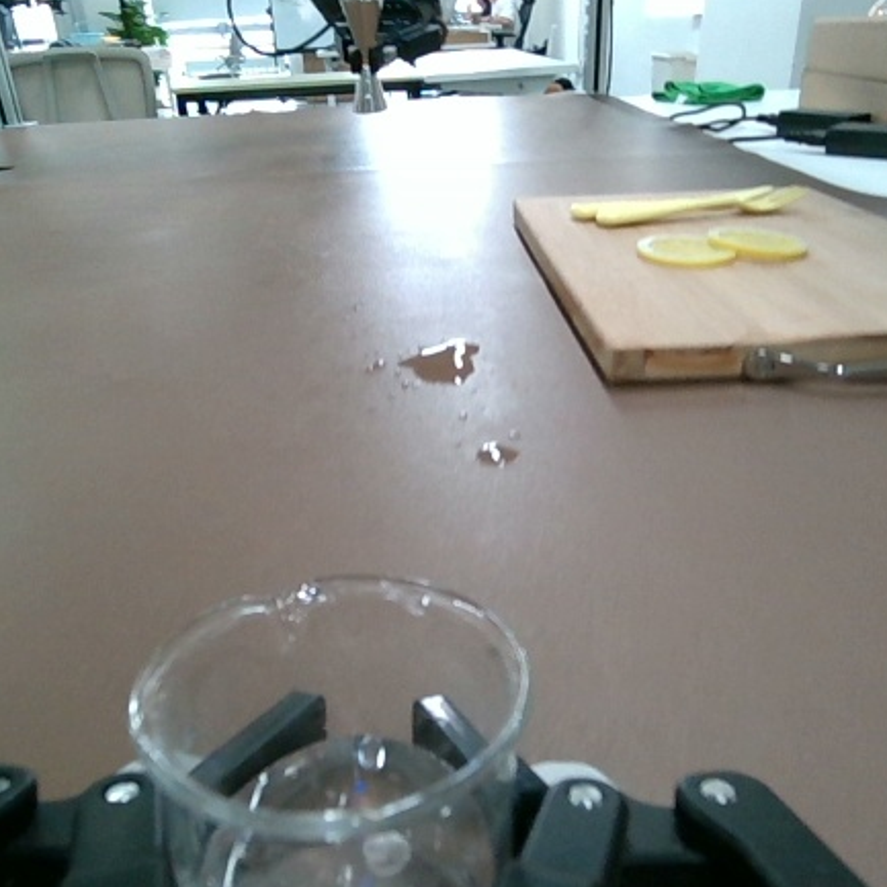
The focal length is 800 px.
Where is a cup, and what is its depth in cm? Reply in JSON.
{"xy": [326, 728], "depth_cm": 13.6}
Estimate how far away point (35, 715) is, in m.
0.195
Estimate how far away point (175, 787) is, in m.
0.100
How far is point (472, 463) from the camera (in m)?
0.297
